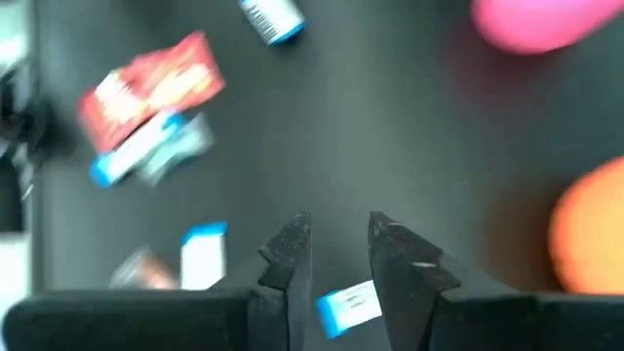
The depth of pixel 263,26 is 366 millimeters.
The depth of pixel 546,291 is 271 millimeters.
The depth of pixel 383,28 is 352 millimeters.
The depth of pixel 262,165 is 323 millimeters.
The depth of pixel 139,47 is 374 millimeters.
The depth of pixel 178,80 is 351 millimeters.
